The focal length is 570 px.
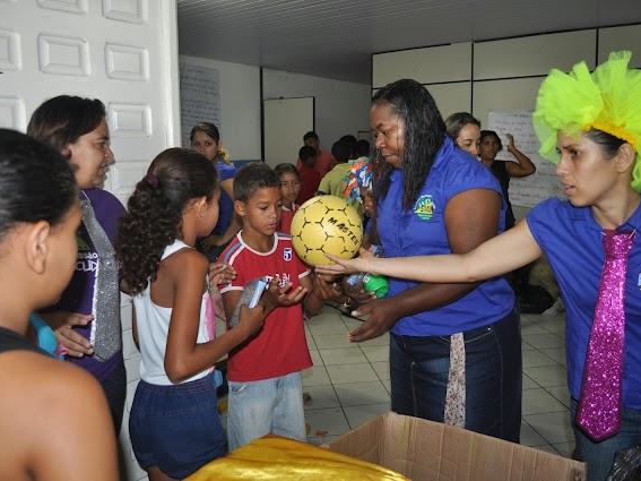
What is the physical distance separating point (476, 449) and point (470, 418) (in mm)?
520

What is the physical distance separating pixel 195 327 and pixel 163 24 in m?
1.81

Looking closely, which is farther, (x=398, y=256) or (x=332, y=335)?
(x=332, y=335)

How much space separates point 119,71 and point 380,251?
5.19ft

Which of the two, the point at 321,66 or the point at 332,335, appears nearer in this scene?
the point at 332,335

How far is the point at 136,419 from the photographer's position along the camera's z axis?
191 centimetres

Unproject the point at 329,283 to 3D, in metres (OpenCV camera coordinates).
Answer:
(0.03, 0.16, 2.12)

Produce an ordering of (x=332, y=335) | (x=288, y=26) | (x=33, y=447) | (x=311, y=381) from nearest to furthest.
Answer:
(x=33, y=447) → (x=311, y=381) → (x=332, y=335) → (x=288, y=26)

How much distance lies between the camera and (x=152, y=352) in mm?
1929

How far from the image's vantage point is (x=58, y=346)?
1837mm

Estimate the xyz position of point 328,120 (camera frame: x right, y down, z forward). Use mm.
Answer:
(165, -2497, 11929)

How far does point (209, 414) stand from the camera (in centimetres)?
189

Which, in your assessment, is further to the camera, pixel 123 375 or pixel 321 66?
pixel 321 66

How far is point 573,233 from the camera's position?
60.8 inches

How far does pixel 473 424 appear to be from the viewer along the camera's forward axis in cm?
186

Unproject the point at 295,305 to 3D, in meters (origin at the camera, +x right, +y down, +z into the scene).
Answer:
(-0.10, 0.26, 2.30)

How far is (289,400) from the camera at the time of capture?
2270 mm

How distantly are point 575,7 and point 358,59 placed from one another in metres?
4.05

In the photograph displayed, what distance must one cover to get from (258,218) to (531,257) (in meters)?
1.06

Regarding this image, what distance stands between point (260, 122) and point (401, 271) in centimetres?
904

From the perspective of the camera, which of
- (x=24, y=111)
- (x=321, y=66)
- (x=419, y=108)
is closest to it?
(x=419, y=108)

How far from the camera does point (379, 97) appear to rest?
193 cm

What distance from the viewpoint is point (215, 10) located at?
608cm
